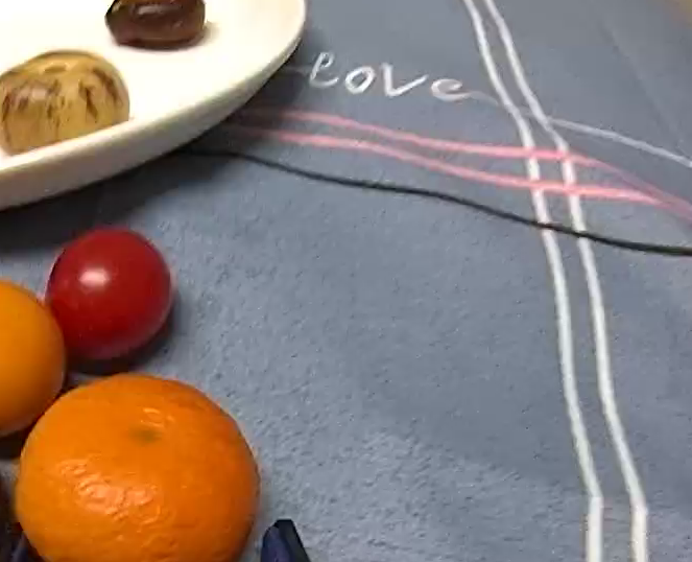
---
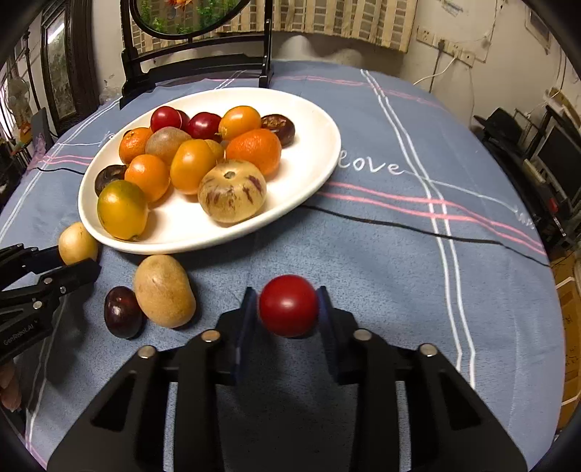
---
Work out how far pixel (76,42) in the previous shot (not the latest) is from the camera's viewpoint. It's about 256 millimetres away.
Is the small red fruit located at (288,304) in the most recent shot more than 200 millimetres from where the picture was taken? no
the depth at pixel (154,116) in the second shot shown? Depth: 159 millimetres.
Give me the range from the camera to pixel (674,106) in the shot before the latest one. The depth is 301 millimetres.
